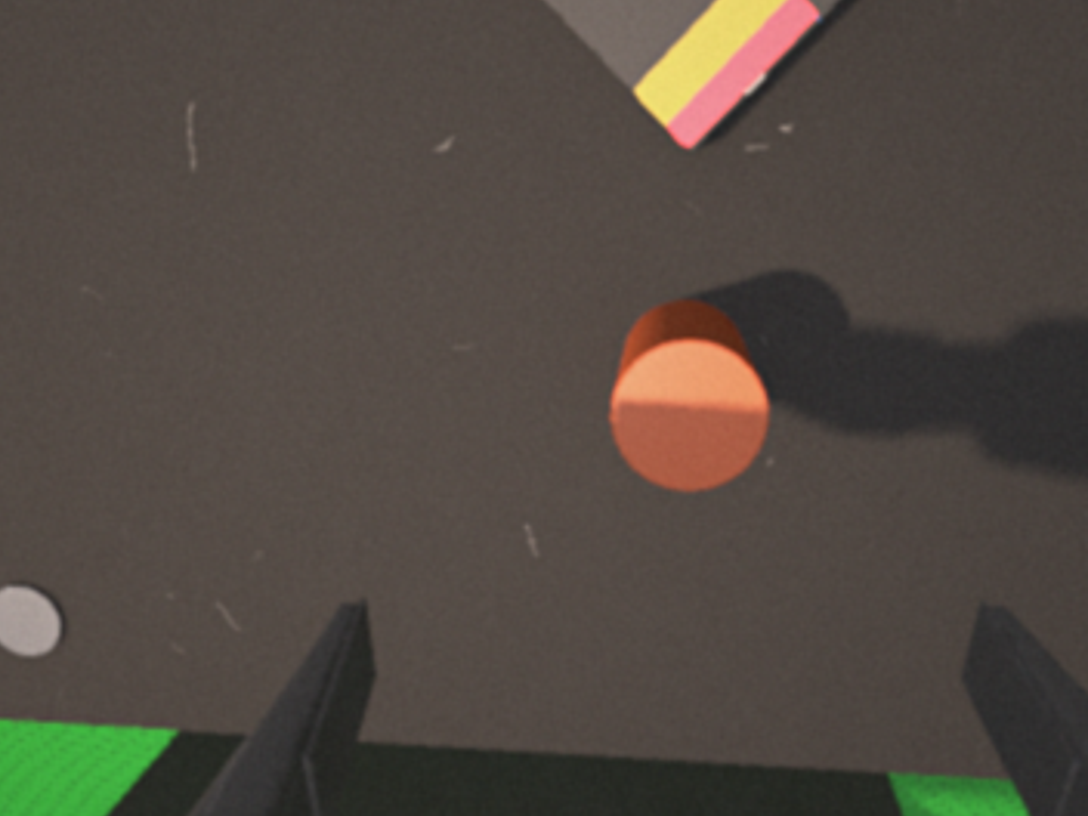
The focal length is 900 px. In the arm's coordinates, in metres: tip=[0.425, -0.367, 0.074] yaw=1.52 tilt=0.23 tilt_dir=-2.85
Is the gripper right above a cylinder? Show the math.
Cylinder: pixel (687, 400)
Going straight down, the gripper lands at: (670, 478)
Gap right in the image ≈ 0.003 m
Gap up in the image ≈ 0.015 m
Image right, in the arm's axes = (cos(yaw), sin(yaw)) = (cos(1.52), sin(1.52)) = (0.051, 0.999)
Image up, in the arm's axes = (-sin(yaw), cos(yaw)) = (-0.999, 0.051)
Move = gap right × image right + gap up × image up = 0.003 × (0.051, 0.999) + 0.015 × (-0.999, 0.051) = (-0.015, 0.004) m
New position = tip + move = (0.425, -0.367) + (-0.015, 0.004) = (0.410, -0.363) m
Length of the move = √((-0.015)² + 0.004²) = 0.016 m
Lined up (within 0.02 m)? 0.016 < 0.02, so yes
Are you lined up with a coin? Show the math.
Coin: pixel (26, 619)
Going straight down, the gripper lands at: (670, 478)
Gap right in the image ≈ -0.173 m
Gap up in the image ≈ -0.065 m
Image right, in the arm's axes = (cos(yaw), sin(yaw)) = (cos(1.52), sin(1.52)) = (0.051, 0.999)
Image up, in the arm's axes = (-sin(yaw), cos(yaw)) = (-0.999, 0.051)
Move = gap right × image right + gap up × image up = -0.173 × (0.051, 0.999) + (-0.065) × (-0.999, 0.051) = (0.056, -0.176) m
New position = tip + move = (0.425, -0.367) + (0.056, -0.176) = (0.481, -0.543) m
Length of the move = √(0.056² + (-0.176)²) = 0.185 m
Lined up (within 0.02 m)? 0.185 ≥ 0.02, so no
